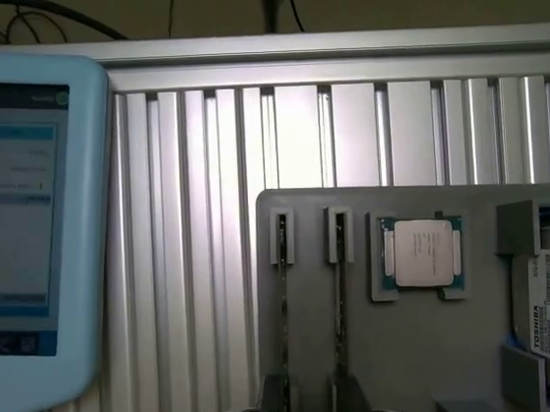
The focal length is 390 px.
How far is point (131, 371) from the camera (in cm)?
26.4
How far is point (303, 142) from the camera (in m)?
0.268
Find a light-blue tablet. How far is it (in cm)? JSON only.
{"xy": [35, 108], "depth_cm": 23.6}
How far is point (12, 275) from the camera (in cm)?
23.1
